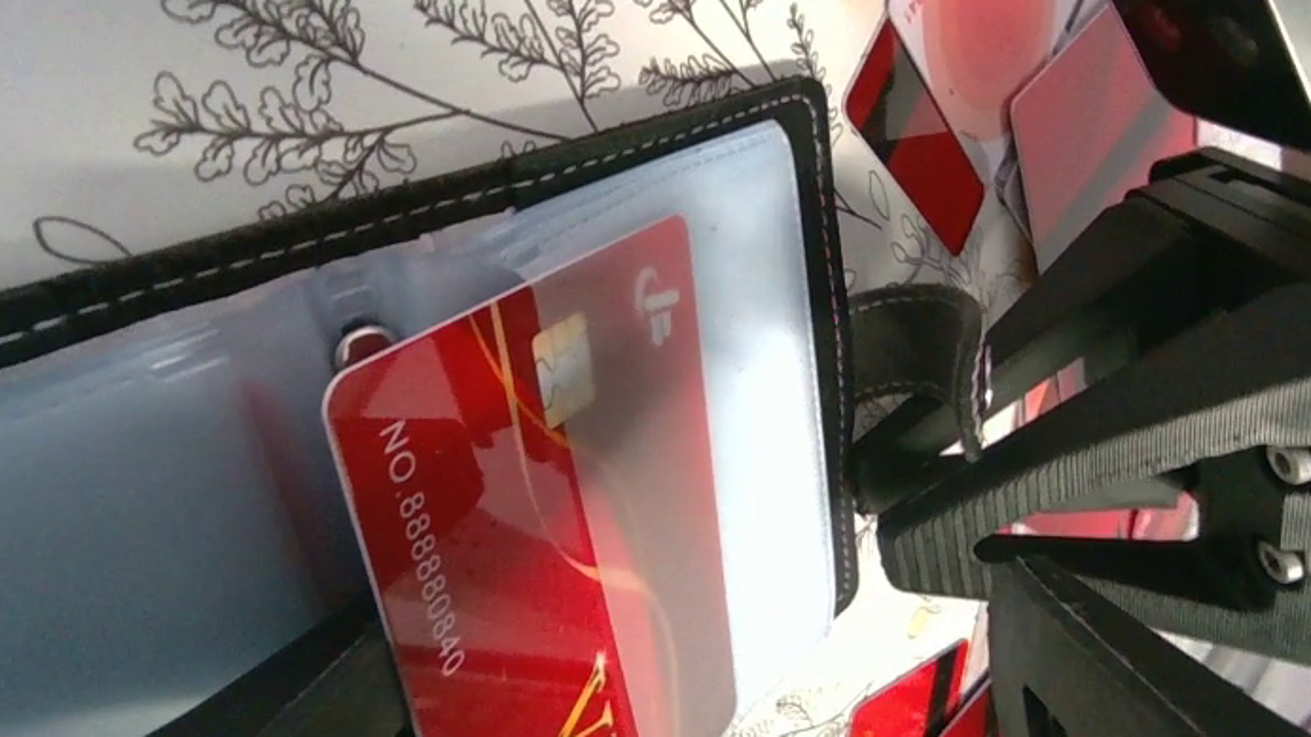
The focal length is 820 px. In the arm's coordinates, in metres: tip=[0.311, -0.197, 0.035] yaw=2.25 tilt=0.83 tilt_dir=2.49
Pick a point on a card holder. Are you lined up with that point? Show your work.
Card holder: pixel (127, 478)
Going straight down, the gripper lands at: (631, 542)
Error right in the picture ≈ -0.050 m
Error up in the picture ≈ 0.025 m
Picture right, in the arm's axes = (cos(yaw), sin(yaw)) = (cos(2.25), sin(2.25)) = (-0.628, 0.778)
Picture up, in the arm's axes = (-sin(yaw), cos(yaw)) = (-0.778, -0.628)
Move = error right × picture right + error up × picture up = -0.050 × (-0.628, 0.778) + 0.025 × (-0.778, -0.628) = (0.012, -0.055) m
Goal = tip + move = (0.311, -0.197) + (0.012, -0.055) = (0.323, -0.252) m
Length of the move = √(0.012² + (-0.055)²) = 0.056 m
Lined up (within 0.02 m)? 0.056 ≥ 0.02, so no
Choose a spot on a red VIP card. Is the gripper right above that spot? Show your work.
Red VIP card: pixel (518, 425)
Going straight down, the gripper lands at: (631, 542)
Error right in the picture ≈ -0.016 m
Error up in the picture ≈ 0.022 m
Picture right, in the arm's axes = (cos(yaw), sin(yaw)) = (cos(2.25), sin(2.25)) = (-0.628, 0.778)
Picture up, in the arm's axes = (-sin(yaw), cos(yaw)) = (-0.778, -0.628)
Move = error right × picture right + error up × picture up = -0.016 × (-0.628, 0.778) + 0.022 × (-0.778, -0.628) = (-0.007, -0.026) m
Goal = tip + move = (0.311, -0.197) + (-0.007, -0.026) = (0.304, -0.223) m
Length of the move = √((-0.007)² + (-0.026)²) = 0.027 m
Lined up (within 0.02 m)? 0.027 ≥ 0.02, so no
